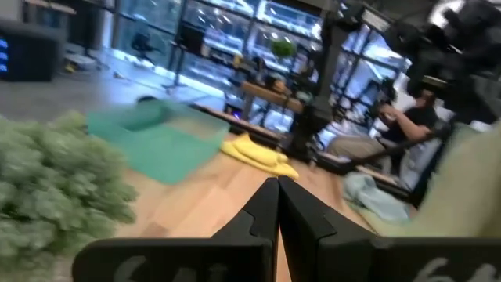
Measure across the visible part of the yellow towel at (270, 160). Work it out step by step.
Actual size ≈ 17.8 cm
Endpoints: (230, 141), (298, 174)
Apparent size = √((298 − 230)² + (174 − 141)²) = 76 px
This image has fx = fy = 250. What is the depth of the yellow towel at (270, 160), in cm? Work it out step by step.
Distance = focal length × actual size ÷ apparent size = 250 × 17.8 ÷ 76 = 58.6 cm
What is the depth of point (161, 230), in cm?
31.1
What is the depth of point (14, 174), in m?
0.152
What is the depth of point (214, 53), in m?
3.321
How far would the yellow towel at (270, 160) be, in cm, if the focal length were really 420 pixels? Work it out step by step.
Distance = focal length × actual size ÷ apparent size = 420 × 17.8 ÷ 76 = 98.4 cm
